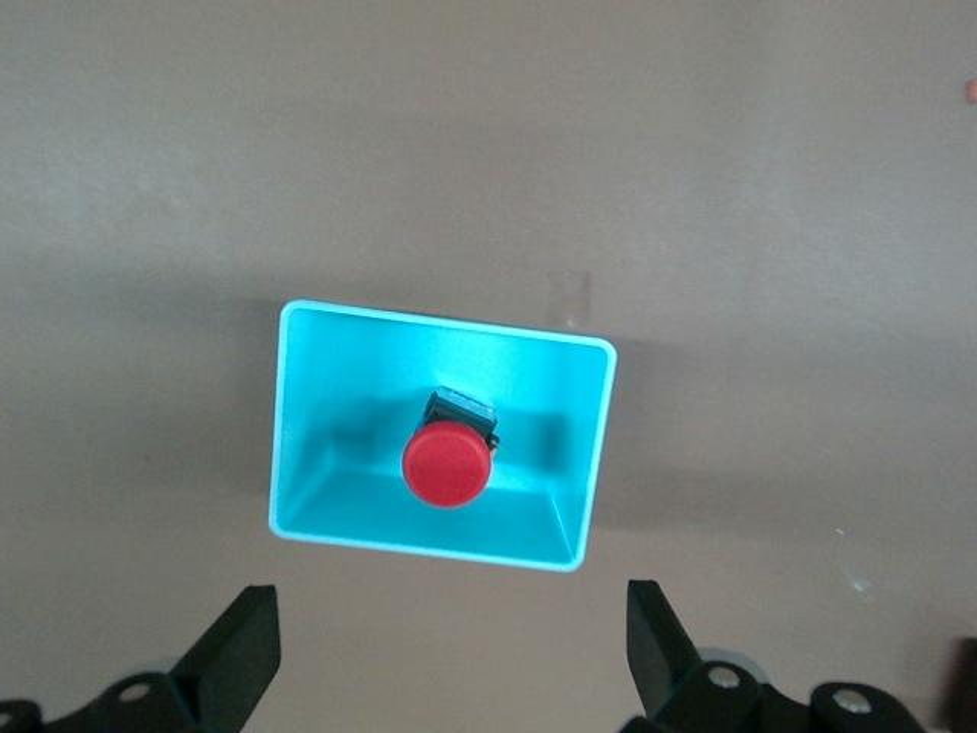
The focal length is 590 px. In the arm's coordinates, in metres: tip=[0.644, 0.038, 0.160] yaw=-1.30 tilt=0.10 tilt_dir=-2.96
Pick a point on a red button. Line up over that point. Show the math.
Red button: at (446, 457)
Going straight down, the gripper lands at: (472, 466)
Error right in the image ≈ -0.012 m
Error up in the image ≈ 0.003 m
Image right, in the arm's axes = (cos(yaw), sin(yaw)) = (cos(-1.30), sin(-1.30)) = (0.267, -0.964)
Image up, in the arm's axes = (-sin(yaw), cos(yaw)) = (0.964, 0.267)
Move = error right × image right + error up × image up = -0.012 × (0.267, -0.964) + 0.003 × (0.964, 0.267) = (0.000, 0.012) m
Goal = tip + move = (0.644, 0.038) + (0.000, 0.012) = (0.644, 0.050) m
Distance to move = √(0.000² + 0.012²) = 0.012 m
Lined up to begin with (within 0.02 m)? 0.012 < 0.02, so yes
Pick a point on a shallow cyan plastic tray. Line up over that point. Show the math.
Shallow cyan plastic tray: at (361, 370)
Going straight down, the gripper lands at: (472, 466)
Error right in the image ≈ -0.065 m
Error up in the image ≈ 0.032 m
Image right, in the arm's axes = (cos(yaw), sin(yaw)) = (cos(-1.30), sin(-1.30)) = (0.267, -0.964)
Image up, in the arm's axes = (-sin(yaw), cos(yaw)) = (0.964, 0.267)
Move = error right × image right + error up × image up = -0.065 × (0.267, -0.964) + 0.032 × (0.964, 0.267) = (0.013, 0.071) m
Goal = tip + move = (0.644, 0.038) + (0.013, 0.071) = (0.657, 0.109) m
Distance to move = √(0.013² + 0.071²) = 0.072 m
Lined up to begin with (within 0.02 m)? 0.072 ≥ 0.02, so no
